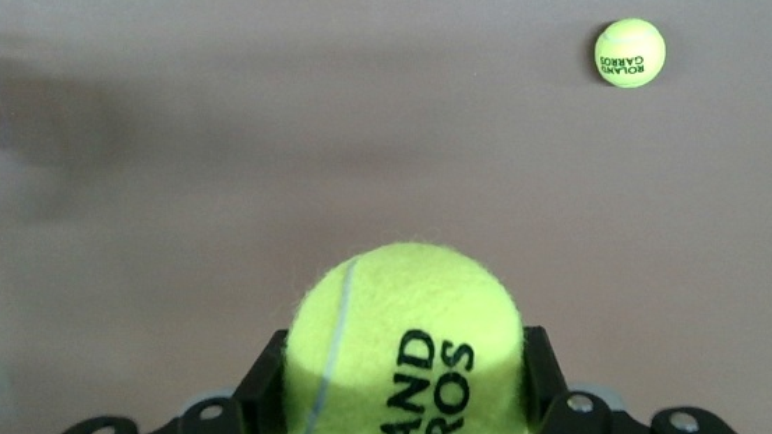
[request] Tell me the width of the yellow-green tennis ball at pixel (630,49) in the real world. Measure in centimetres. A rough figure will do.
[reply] ~7 cm.
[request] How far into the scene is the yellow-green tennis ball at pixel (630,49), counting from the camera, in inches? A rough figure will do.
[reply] ~20 in.
